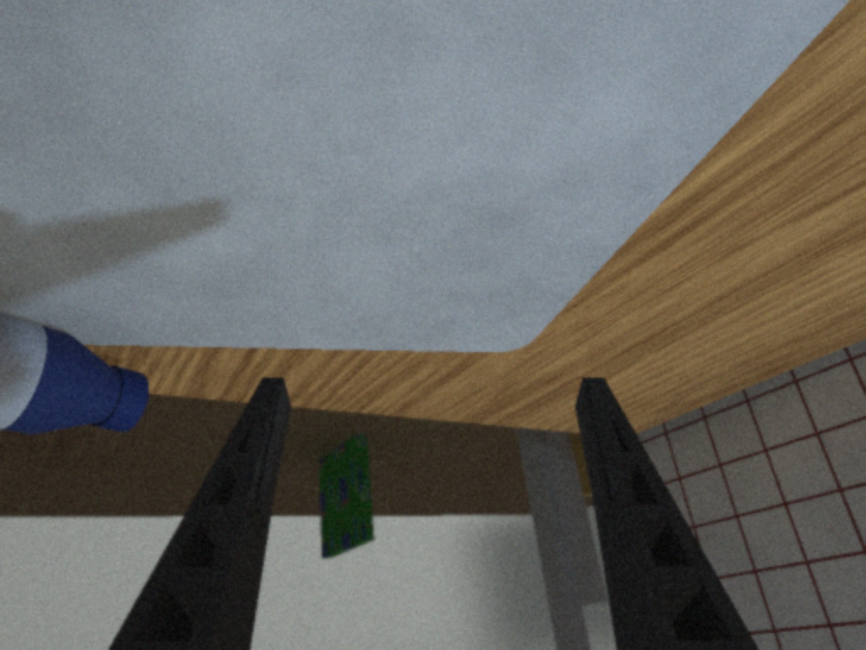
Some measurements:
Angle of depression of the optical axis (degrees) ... 27 degrees
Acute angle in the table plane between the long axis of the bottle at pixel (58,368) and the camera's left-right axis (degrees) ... 55 degrees
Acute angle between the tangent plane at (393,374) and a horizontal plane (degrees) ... 0 degrees
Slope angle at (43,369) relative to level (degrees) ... 77 degrees
